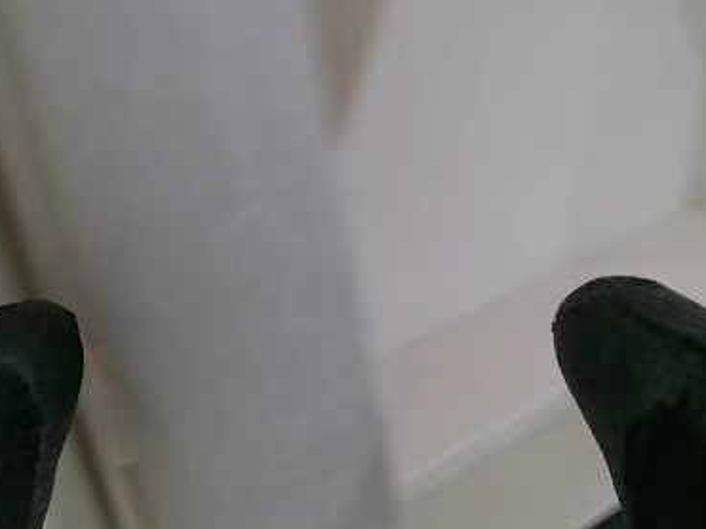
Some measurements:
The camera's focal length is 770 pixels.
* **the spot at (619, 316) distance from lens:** 0.09 m
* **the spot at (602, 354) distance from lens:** 0.10 m
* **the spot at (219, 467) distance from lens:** 0.11 m
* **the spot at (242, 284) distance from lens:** 0.09 m
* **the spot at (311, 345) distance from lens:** 0.09 m
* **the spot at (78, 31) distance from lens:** 0.07 m
